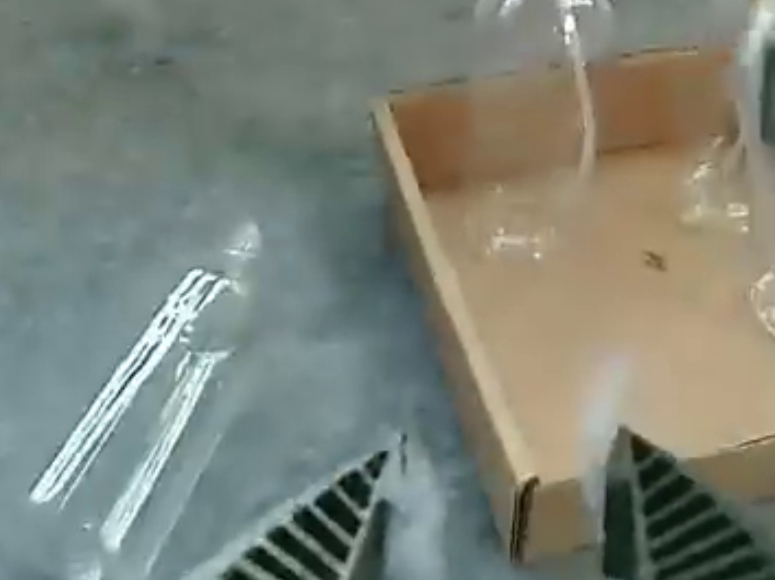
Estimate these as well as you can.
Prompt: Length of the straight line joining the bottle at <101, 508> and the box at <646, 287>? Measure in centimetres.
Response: 18.0 centimetres

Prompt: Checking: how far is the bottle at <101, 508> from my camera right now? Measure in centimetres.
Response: 27.4 centimetres

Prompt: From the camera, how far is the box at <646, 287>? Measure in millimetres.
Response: 328 millimetres

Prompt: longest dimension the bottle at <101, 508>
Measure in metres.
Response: 0.099 metres

